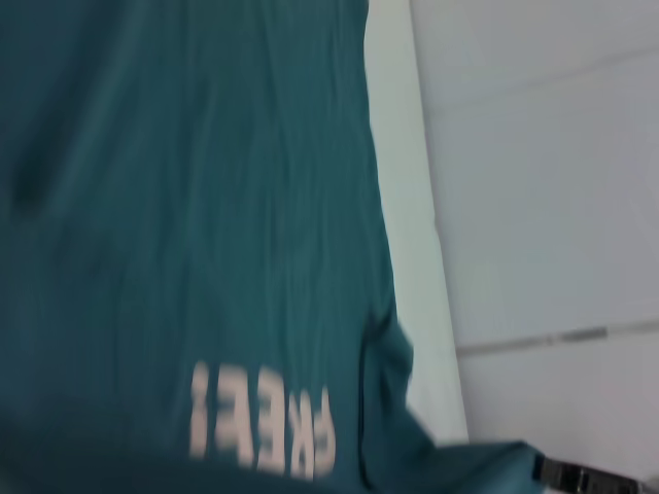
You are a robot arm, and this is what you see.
Judging by eye, the surface at <153, 346> is 282 millimetres from the camera.
The distance between the lens and the surface at <125, 312> is 268 millimetres.
In camera coordinates, the surface at <354, 474> has a depth of 467 millimetres.
From the viewpoint of this photo, the surface at <160, 28> is 336 millimetres away.
The distance between the lens and the surface at <444, 411> is 769 millimetres.
Between the surface at <593, 365> and the surface at <264, 198>, the one that comes first in depth is the surface at <264, 198>.
The distance of the surface at <153, 346> from the surface at <354, 474> is about 244 millimetres.
